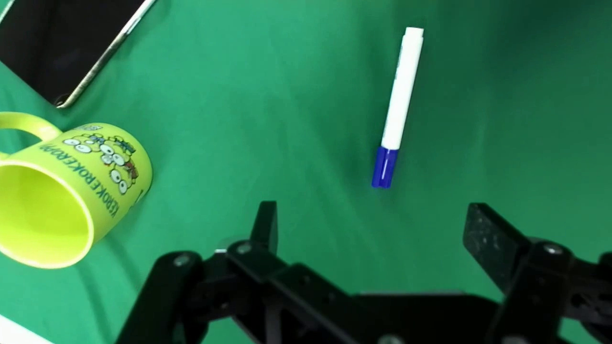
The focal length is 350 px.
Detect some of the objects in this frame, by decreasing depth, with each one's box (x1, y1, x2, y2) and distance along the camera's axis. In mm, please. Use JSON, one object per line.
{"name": "yellow mug", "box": [0, 112, 153, 269], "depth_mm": 302}
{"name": "black smartphone", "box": [0, 0, 155, 108], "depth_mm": 282}
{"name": "white marker pen", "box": [372, 27, 424, 188], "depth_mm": 266}

